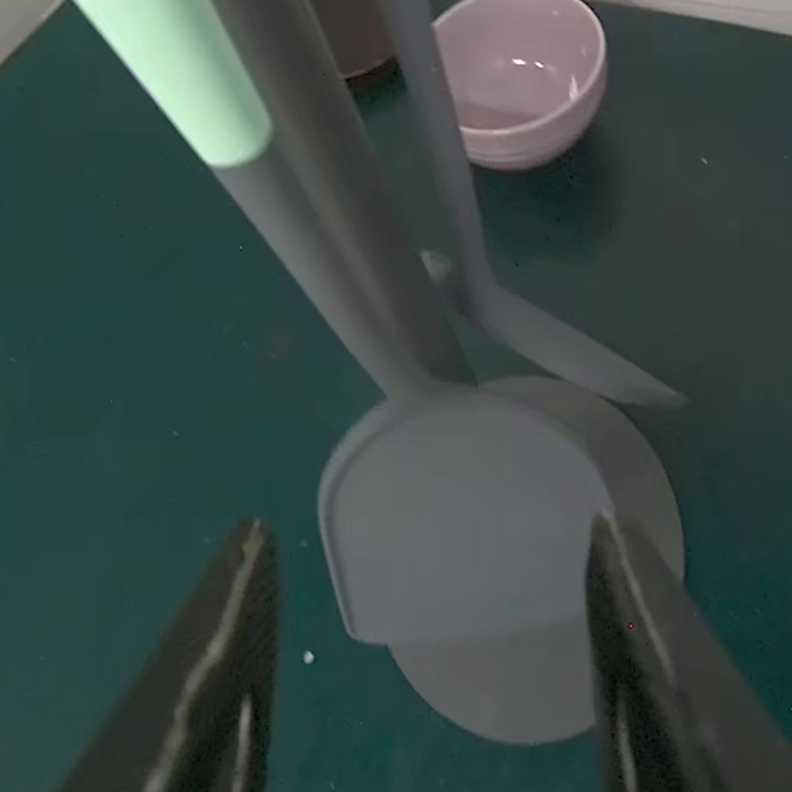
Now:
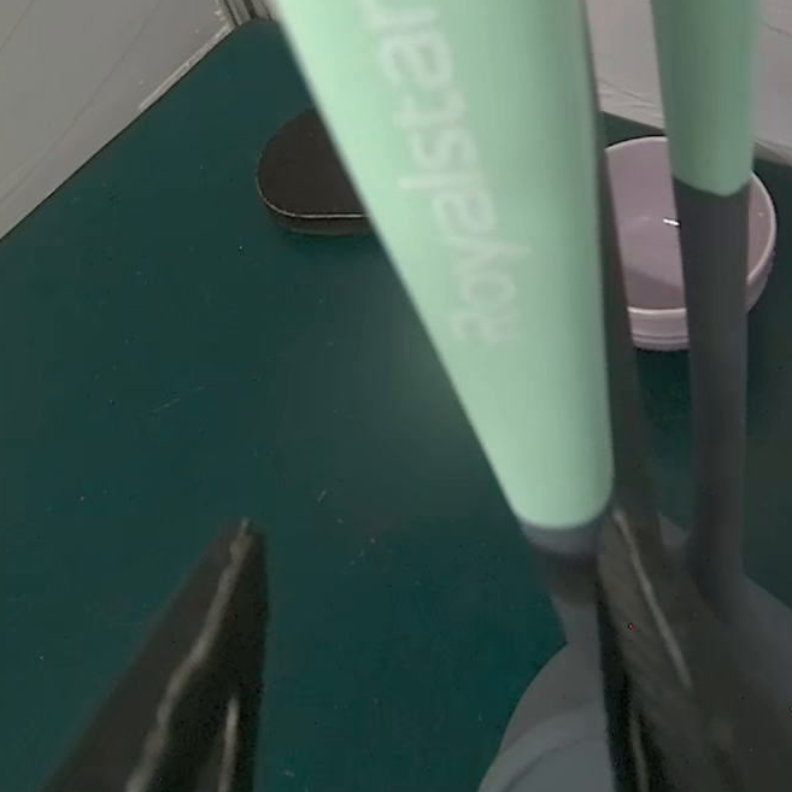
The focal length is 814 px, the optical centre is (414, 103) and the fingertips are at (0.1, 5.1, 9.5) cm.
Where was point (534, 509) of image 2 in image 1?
[208, 150]
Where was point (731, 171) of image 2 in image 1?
out of view
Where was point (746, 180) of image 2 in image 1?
out of view
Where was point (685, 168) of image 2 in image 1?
out of view
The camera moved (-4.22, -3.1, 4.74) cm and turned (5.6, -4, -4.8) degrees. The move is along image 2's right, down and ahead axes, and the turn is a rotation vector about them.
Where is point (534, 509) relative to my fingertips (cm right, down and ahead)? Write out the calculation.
Same point in image 1: (208, 150)
Lens distortion: small
Corrected for the turn = (208, 150) rotated by (-5.6, 4, 4.8) degrees = (259, 214)
Shift in y = 214 - 509 = -295 px
Pixels from centre = 214 - 103 = 111 px
Depth = (focal length × move down - pixels from centre × move ahead) / shift = (814 × (-3.1) - 111 × 4.74) / (-295) = (-2523.4 - 526.14) / (-295) = -3049.54 / (-295) = 10.3 cm
Right of the camera ≈ 1.5 cm
Down from the camera ≈ 4.8 cm
Offset = (right, down, depth) - fingertips = (1.5, 4.8, 10.3) - (0.1, 5.1, 9.5) = (1.4, -0.3, 0.8) cm
Would the fingertips close on that exact spot? maybe
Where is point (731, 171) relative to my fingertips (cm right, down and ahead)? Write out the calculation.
Same point in image 1: out of view, so can't triangulate
Depth by eye ≈ 12.1 cm
Right of the camera = (x - centre x) × depth / focal length = (731 - 414) × 12.1 / 814 = 4.7 cm
Down from the camera = (y - centre y) × depth / focal length = (171 - 103) × 12.1 / 814 = 1.0 cm
Offset = (right, down, depth) - fingertips = (4.7, 1.0, 12.1) - (0.1, 5.1, 9.5) = (4.6, -4.1, 2.6) cm
Would the fingertips close on that exact spot? no
